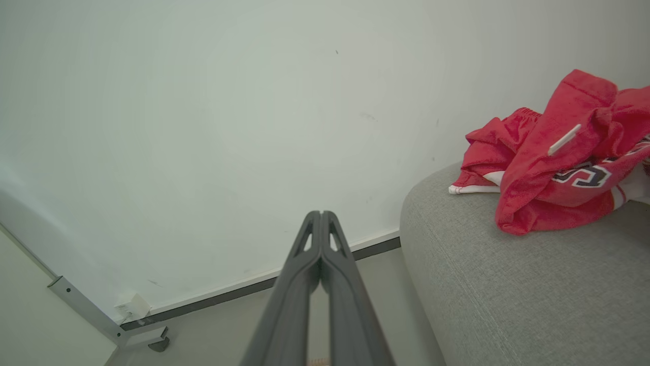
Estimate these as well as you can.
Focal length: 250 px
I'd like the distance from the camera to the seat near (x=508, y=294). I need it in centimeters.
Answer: 22.6 centimetres
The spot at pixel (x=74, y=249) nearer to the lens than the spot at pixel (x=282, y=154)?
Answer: no
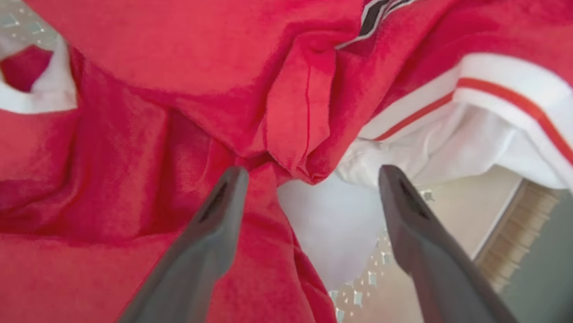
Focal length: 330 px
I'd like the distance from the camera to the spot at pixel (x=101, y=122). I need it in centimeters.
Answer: 14.5 centimetres
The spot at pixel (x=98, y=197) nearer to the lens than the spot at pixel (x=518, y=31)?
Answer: no
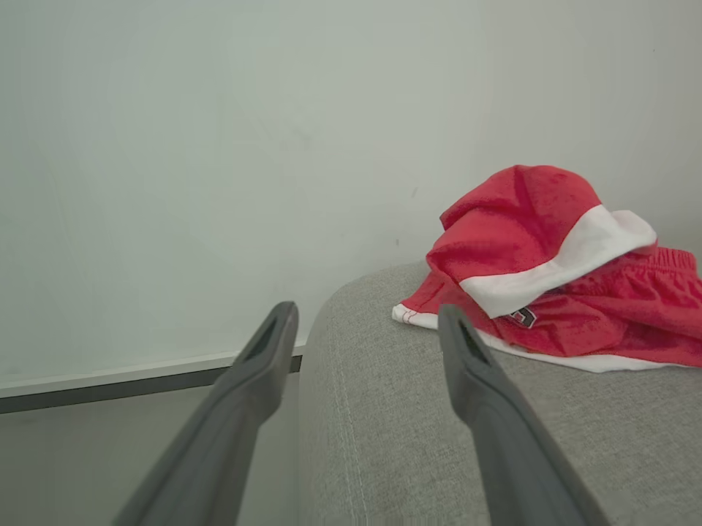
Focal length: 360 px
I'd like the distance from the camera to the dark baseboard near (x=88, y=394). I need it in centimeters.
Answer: 64.5 centimetres
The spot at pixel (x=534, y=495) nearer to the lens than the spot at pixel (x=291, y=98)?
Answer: yes
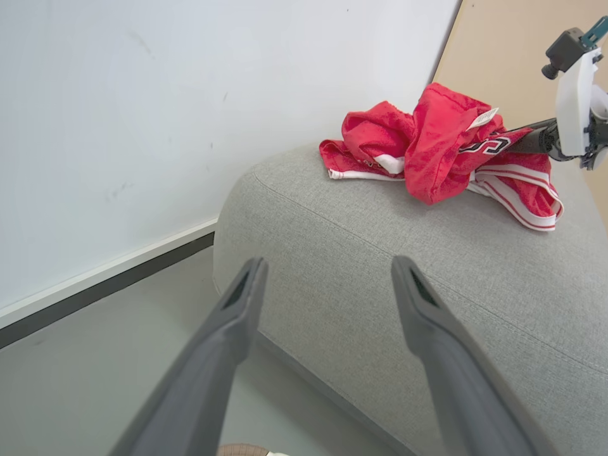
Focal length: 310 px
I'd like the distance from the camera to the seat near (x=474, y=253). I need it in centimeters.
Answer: 33.1 centimetres
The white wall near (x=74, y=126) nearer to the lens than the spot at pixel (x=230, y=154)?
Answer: yes
